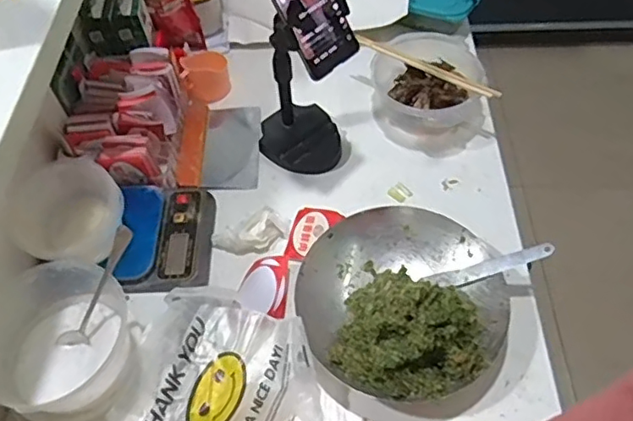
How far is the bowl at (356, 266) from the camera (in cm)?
62.1
